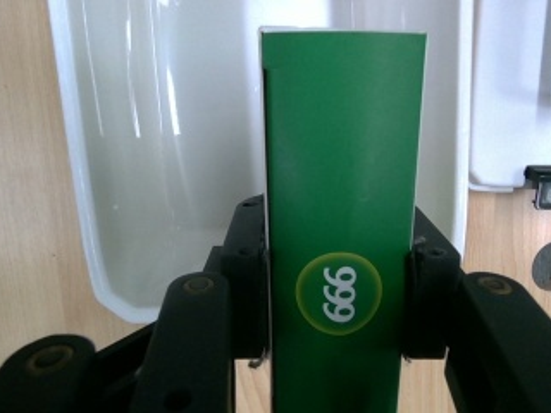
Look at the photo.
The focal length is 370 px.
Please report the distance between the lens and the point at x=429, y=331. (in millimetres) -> 79mm
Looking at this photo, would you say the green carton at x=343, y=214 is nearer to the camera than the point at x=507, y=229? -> yes
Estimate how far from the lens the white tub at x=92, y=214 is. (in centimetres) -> 16.0cm
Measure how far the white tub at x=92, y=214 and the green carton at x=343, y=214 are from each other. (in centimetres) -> 12.4cm
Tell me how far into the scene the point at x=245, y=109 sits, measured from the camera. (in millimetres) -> 282mm
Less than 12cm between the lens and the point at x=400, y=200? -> yes
